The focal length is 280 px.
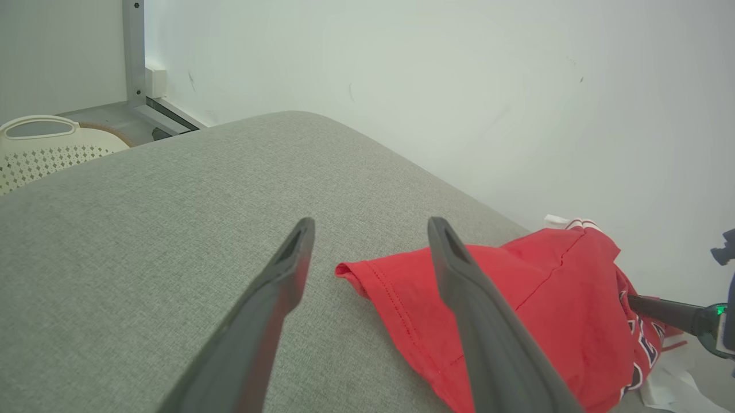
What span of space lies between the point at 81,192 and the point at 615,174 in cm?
78.8

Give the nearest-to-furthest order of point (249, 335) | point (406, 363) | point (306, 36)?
1. point (249, 335)
2. point (406, 363)
3. point (306, 36)

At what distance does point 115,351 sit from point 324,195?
208mm

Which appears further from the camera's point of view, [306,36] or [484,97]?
[306,36]

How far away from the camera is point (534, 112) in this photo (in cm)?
53.8

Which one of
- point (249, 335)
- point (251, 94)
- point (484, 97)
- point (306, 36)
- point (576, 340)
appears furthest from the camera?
point (251, 94)

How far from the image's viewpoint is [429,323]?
0.19 meters

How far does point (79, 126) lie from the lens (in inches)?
20.72

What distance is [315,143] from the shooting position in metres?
0.40

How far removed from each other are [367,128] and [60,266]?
58.6cm

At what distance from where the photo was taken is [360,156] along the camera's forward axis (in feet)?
1.36

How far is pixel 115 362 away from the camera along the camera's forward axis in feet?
0.49

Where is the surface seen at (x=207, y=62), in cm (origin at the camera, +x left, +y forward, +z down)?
(44.2, 73.7, -42.4)

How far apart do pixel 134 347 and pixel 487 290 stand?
0.20 meters

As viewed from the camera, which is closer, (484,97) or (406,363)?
(406,363)

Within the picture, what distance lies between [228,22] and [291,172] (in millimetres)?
614

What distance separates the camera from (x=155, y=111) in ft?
2.54

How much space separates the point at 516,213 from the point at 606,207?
6.70 inches

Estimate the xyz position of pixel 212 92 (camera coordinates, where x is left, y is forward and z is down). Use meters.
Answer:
(0.445, 0.773, -0.358)

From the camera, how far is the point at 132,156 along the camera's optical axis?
0.27 meters

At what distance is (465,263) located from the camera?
84 mm

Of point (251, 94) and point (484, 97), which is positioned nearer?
point (484, 97)

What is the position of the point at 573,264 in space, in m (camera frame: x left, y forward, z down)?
(-0.195, 0.262, 0.044)
